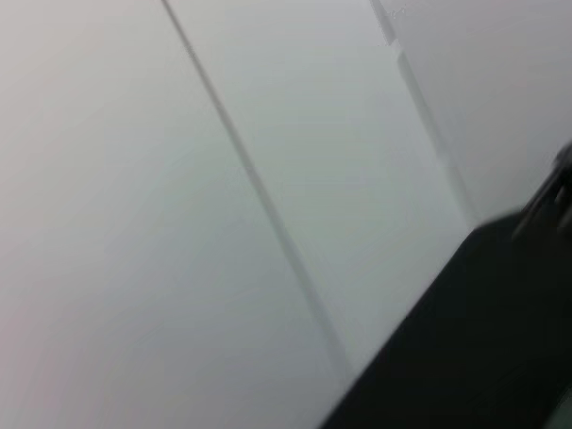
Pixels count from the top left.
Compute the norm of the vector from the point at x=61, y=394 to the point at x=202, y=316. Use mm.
121 mm
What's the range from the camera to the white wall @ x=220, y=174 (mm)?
511 mm
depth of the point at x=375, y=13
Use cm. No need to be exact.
80 cm
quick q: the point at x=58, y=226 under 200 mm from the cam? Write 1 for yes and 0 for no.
0
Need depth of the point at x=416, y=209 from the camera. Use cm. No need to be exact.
72 cm
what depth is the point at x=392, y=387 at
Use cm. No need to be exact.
53 cm
